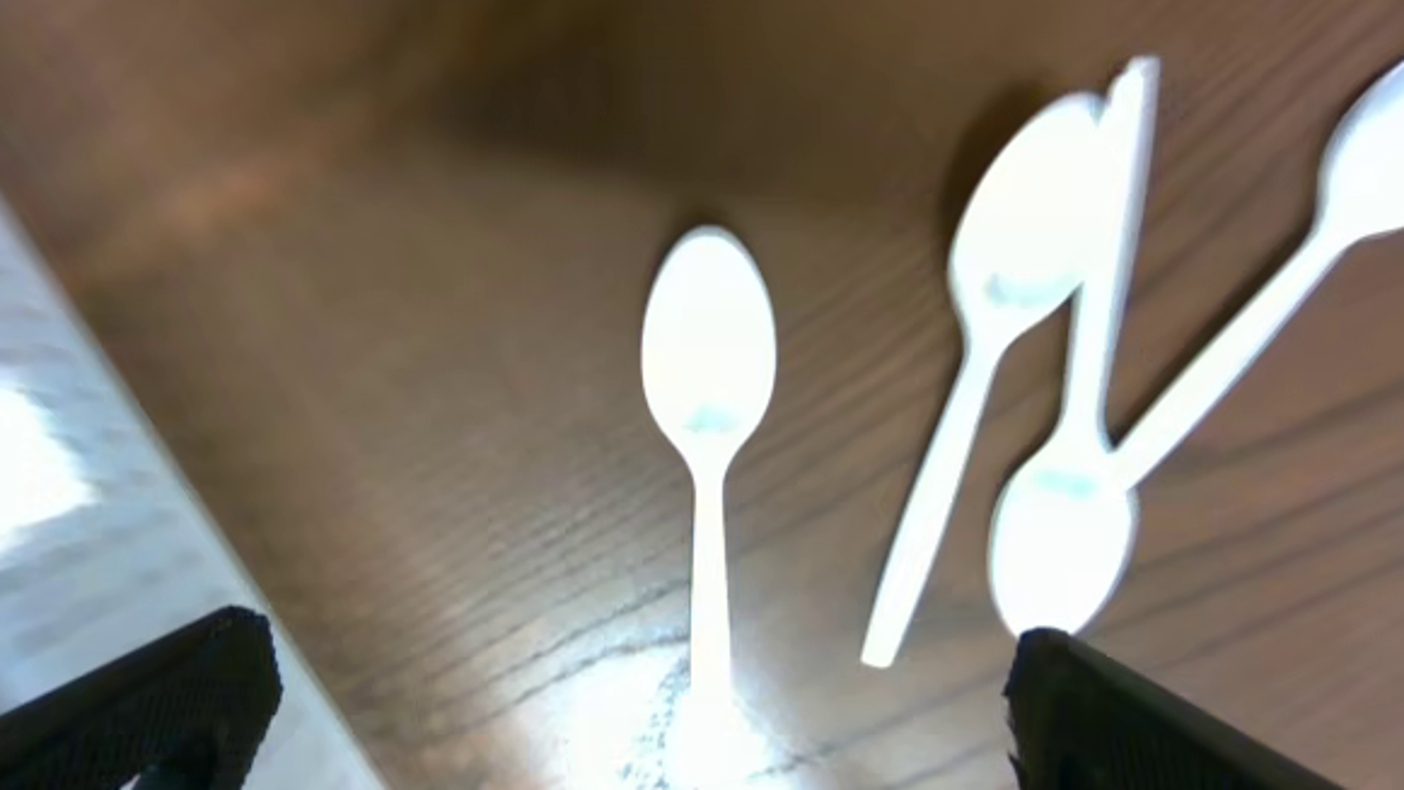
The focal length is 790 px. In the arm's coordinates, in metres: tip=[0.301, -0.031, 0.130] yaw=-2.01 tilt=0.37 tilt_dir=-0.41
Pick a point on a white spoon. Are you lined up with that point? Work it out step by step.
White spoon: pixel (1064, 520)
Spot straight below the gripper: (643, 483)
Gap right in the image ~ 0.126 m
Gap up in the image ~ -0.010 m
Image right, in the arm's axes = (cos(yaw), sin(yaw)) = (cos(-2.01), sin(-2.01)) = (-0.425, -0.905)
Image up, in the arm's axes = (-sin(yaw), cos(yaw)) = (0.905, -0.425)
Move = gap right * image right + gap up * image up = 0.126 * (-0.425, -0.905) + (-0.010) * (0.905, -0.425) = (-0.063, -0.110) m
Target = tip + move = (0.301, -0.031) + (-0.063, -0.110) = (0.238, -0.141) m
Length of the move = sqrt((-0.063)**2 + (-0.110)**2) = 0.127 m
Lined up (within 0.02 m)? 0.127 >= 0.02, so no
